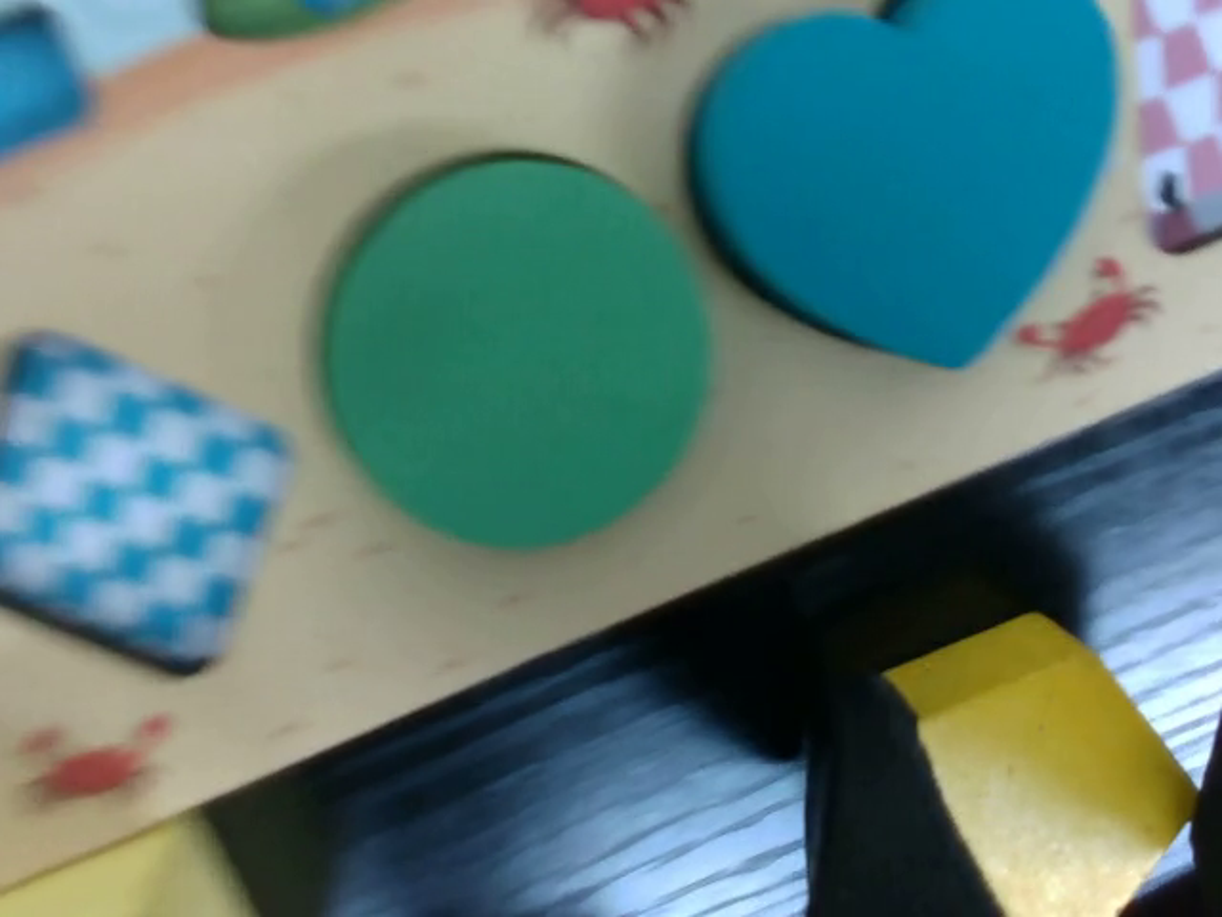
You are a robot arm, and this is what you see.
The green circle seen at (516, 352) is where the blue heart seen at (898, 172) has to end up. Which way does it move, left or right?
Left
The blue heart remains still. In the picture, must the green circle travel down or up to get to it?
Up
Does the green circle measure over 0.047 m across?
No
